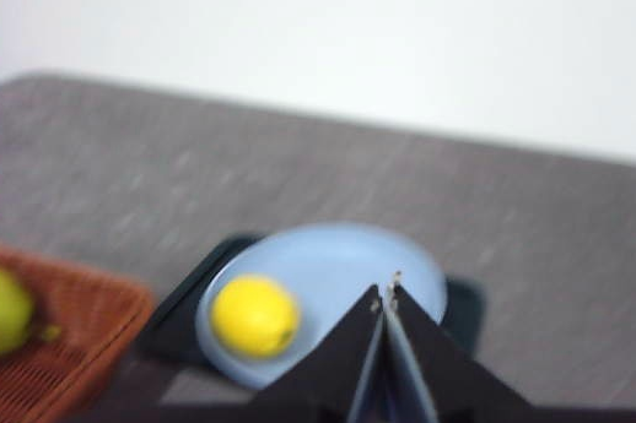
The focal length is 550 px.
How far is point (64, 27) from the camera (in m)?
0.916
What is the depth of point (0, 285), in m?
0.409
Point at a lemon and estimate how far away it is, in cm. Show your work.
Pixel: (255, 315)
Edge pixels: (215, 296), (292, 338)
Size in pixels = √((292 − 215)² + (338 − 296)²) = 88 px
Physical size ≈ 6.8 cm
Depth = focal length × physical size ÷ size in pixels = 550 × 6.8 ÷ 88 = 42.5 cm
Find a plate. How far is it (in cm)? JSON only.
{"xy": [340, 269], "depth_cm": 52.0}
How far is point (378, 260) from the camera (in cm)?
52.4
